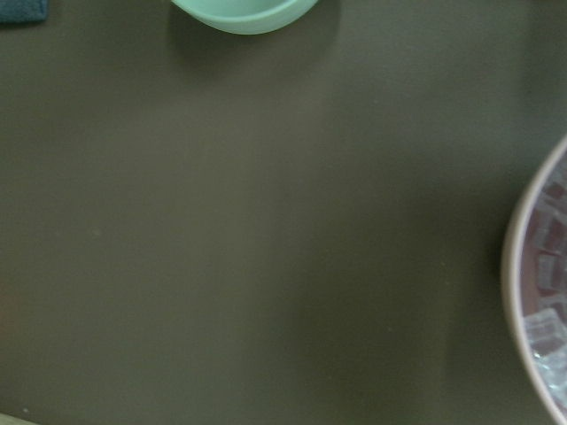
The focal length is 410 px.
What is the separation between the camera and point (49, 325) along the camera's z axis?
0.329 meters

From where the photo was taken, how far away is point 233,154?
307 millimetres

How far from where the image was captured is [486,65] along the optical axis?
275 mm

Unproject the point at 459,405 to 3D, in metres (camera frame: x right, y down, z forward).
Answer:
(0.115, 0.127, 0.268)

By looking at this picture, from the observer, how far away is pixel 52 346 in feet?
1.076

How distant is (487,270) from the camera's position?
0.267m

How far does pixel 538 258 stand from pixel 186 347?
244 mm

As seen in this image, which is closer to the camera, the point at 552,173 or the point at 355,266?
the point at 552,173

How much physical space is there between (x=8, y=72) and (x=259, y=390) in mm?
336

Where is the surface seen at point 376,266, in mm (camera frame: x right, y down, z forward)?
(64, 38, 283)

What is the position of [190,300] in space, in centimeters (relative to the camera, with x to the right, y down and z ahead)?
(-7.0, 6.7, 30.8)

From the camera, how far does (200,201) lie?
0.310 m

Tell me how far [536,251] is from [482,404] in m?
0.106

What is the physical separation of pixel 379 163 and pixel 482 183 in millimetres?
68

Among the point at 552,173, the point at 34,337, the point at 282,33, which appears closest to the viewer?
the point at 552,173

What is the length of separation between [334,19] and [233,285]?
208 mm

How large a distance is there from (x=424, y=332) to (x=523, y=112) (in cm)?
15.9

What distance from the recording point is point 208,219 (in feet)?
1.012

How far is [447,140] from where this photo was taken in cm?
27.7

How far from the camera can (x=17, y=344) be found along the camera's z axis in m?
0.334

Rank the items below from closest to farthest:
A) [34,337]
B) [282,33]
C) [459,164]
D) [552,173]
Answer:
[552,173] < [459,164] < [282,33] < [34,337]

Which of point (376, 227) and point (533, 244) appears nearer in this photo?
point (533, 244)

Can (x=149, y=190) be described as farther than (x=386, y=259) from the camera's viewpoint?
Yes
